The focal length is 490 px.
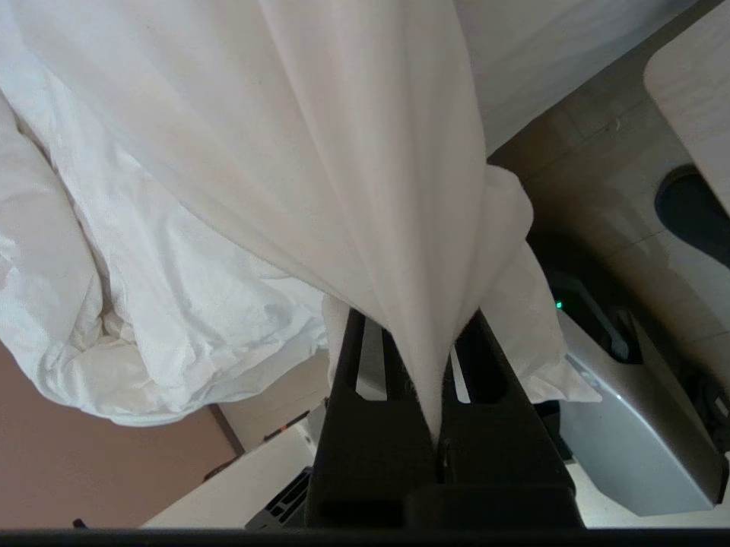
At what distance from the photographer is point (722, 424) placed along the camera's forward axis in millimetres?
820

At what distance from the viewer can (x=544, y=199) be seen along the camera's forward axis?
970 millimetres

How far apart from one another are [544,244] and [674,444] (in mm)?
379

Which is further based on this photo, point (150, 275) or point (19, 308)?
point (19, 308)

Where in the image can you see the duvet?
(312,152)

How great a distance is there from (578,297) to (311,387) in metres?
1.172

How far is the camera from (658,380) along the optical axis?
74.1 centimetres

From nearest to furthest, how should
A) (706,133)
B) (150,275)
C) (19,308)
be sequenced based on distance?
(706,133), (150,275), (19,308)

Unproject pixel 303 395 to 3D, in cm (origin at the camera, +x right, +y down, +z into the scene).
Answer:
(-22.7, 44.8, 182.3)

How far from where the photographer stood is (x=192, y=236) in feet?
1.917

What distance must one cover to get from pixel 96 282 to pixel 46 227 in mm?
119

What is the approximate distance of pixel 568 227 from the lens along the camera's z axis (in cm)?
95.9

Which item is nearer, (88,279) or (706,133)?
(706,133)

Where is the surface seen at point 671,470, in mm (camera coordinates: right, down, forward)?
(451, 290, 707)

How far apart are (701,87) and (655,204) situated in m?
0.568

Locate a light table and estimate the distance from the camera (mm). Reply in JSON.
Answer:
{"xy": [722, 99], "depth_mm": 314}

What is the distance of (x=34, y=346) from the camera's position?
790 millimetres

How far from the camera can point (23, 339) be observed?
30.69 inches

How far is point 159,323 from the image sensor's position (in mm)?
641
